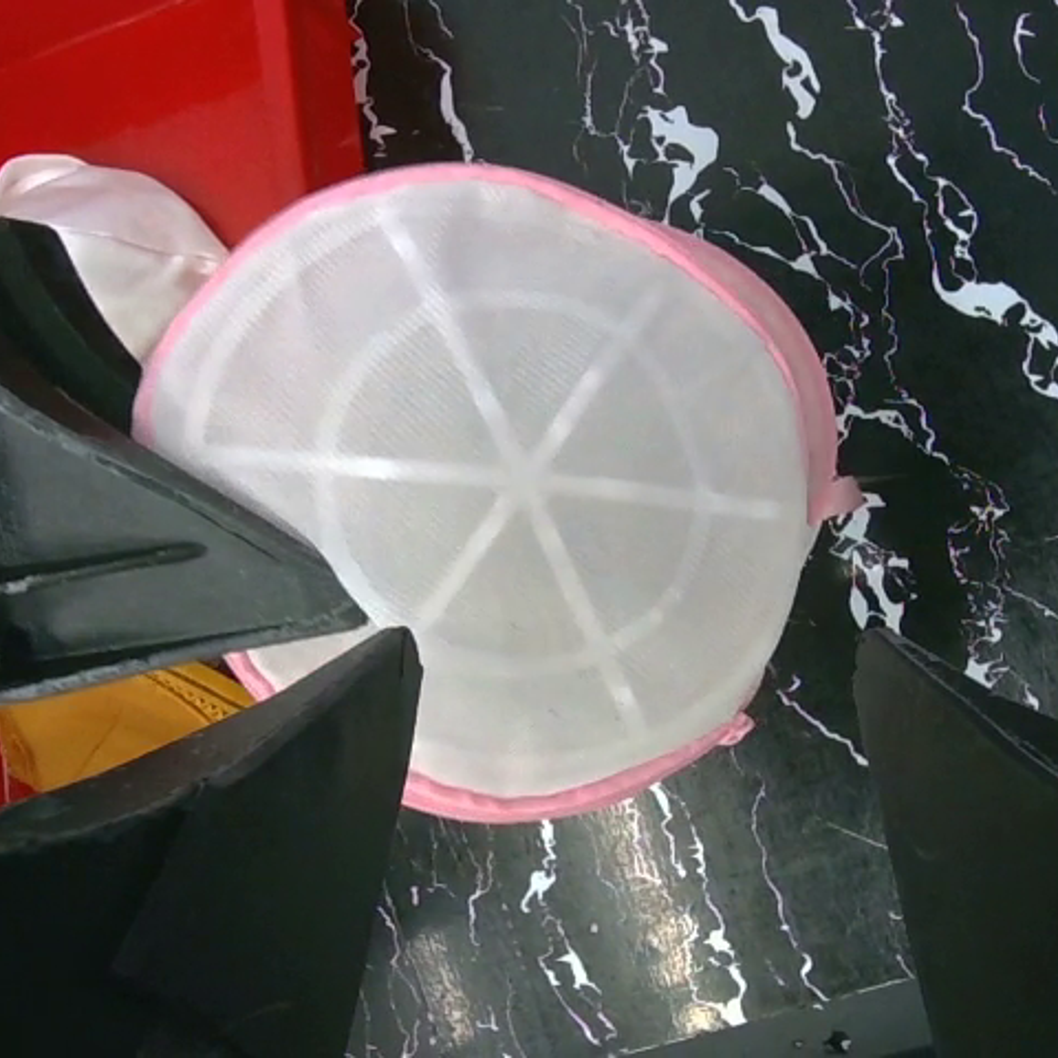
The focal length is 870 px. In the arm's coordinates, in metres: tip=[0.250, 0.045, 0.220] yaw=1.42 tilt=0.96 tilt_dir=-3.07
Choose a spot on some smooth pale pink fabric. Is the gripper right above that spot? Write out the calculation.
Smooth pale pink fabric: pixel (82, 232)
Going straight down, the gripper lands at: (709, 634)
Offset right in the image ≈ -0.314 m
Offset up in the image ≈ 0.175 m
Image right, in the arm's axes = (cos(yaw), sin(yaw)) = (cos(1.42), sin(1.42)) = (0.150, 0.989)
Image up, in the arm's axes = (-sin(yaw), cos(yaw)) = (-0.989, 0.150)
Move = offset right × image right + offset up × image up = -0.314 × (0.150, 0.989) + 0.175 × (-0.989, 0.150) = (-0.220, -0.284) m
Target = tip + move = (0.250, 0.045) + (-0.220, -0.284) = (0.030, -0.239) m
Length of the move = √((-0.220)² + (-0.284)²) = 0.359 m
Lined up (within 0.02 m)? 0.359 ≥ 0.02, so no
